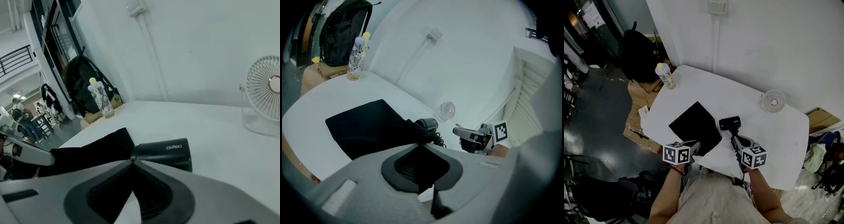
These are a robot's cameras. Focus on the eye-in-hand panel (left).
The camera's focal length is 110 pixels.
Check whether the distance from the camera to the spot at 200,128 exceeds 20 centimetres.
Yes
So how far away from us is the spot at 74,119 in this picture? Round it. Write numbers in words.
Three hundred fourteen centimetres
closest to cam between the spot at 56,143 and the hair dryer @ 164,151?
The hair dryer @ 164,151
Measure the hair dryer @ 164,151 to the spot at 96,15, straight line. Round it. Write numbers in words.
Eighty-two centimetres
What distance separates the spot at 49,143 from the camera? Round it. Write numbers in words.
Two hundred twenty-three centimetres
